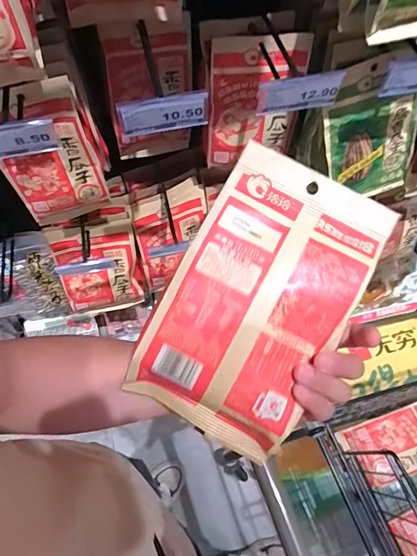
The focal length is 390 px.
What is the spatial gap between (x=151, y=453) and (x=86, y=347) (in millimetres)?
1027

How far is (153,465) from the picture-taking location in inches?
48.25

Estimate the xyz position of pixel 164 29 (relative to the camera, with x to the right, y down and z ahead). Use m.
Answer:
(-0.063, -0.359, 0.571)

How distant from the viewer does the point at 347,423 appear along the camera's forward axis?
36.66 inches

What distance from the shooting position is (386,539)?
23.92 inches

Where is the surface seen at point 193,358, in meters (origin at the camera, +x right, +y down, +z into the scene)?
(-0.012, 0.062, 0.307)

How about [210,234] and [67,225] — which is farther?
[67,225]

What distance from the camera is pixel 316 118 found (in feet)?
2.13

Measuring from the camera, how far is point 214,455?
1.24 metres

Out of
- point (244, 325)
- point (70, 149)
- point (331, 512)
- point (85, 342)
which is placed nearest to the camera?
point (244, 325)

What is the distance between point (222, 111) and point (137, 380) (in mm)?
469

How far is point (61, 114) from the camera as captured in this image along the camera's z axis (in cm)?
52.2

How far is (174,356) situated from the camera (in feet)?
1.02

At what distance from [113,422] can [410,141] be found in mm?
595

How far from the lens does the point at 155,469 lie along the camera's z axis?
3.982 ft

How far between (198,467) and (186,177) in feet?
2.92

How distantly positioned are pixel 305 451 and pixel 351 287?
1170 mm

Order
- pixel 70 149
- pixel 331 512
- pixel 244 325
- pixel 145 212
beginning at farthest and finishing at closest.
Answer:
pixel 331 512 → pixel 145 212 → pixel 70 149 → pixel 244 325

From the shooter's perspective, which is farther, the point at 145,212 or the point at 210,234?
the point at 145,212

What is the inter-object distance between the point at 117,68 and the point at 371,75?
1.220 feet

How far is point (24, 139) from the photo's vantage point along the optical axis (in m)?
0.42

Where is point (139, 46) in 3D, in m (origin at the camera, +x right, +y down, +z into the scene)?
(-0.102, -0.343, 0.586)

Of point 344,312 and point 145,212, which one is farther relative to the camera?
point 145,212
